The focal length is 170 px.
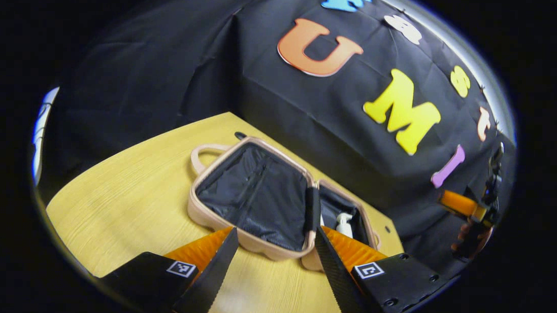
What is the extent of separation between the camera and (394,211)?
714 mm

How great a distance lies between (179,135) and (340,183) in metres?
0.663

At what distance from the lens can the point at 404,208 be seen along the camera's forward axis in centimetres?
69.3

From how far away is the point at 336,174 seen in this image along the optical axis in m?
0.671

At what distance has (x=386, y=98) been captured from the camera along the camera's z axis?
49.8cm

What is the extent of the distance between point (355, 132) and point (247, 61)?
0.527m

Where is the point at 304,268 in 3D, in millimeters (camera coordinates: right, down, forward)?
(48, 240, 232)

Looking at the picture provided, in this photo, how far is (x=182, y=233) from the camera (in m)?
0.176

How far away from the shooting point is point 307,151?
64.8 centimetres

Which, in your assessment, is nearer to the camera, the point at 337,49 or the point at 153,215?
the point at 153,215

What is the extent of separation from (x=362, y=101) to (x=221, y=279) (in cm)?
67.3

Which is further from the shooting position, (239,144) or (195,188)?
(239,144)

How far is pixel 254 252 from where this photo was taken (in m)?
0.217

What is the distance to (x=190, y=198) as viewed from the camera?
0.575ft

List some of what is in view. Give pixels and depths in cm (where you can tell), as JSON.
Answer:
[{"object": "suitcase", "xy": [257, 197], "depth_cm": 27.4}, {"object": "table", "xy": [125, 191]}]

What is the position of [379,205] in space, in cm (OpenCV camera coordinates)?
(54.5, 29.5, 71.2)

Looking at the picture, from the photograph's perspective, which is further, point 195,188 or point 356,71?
point 356,71

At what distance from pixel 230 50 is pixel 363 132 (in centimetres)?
65.2
